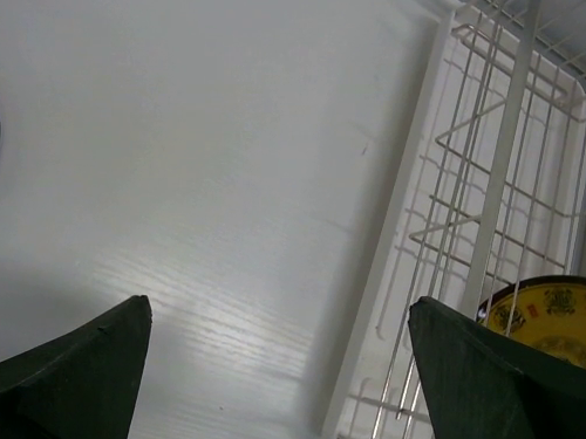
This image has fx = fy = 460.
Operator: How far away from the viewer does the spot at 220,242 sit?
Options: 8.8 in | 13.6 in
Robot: 13.6 in
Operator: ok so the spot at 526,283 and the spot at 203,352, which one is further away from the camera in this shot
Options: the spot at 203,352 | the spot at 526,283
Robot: the spot at 526,283
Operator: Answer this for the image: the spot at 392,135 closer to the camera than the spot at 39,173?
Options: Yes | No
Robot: No
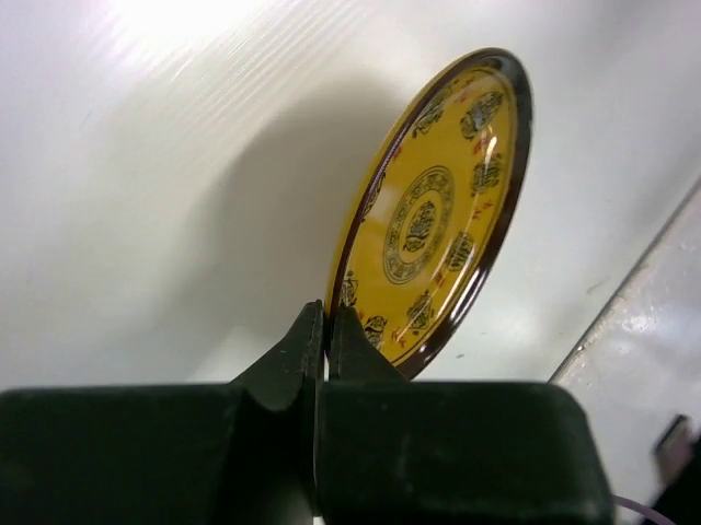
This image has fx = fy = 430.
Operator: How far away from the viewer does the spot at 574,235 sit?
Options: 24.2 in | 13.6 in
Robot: 13.6 in
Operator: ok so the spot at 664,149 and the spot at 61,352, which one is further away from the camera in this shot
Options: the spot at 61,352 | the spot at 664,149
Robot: the spot at 664,149
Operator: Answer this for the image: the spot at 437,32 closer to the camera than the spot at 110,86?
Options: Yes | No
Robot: No
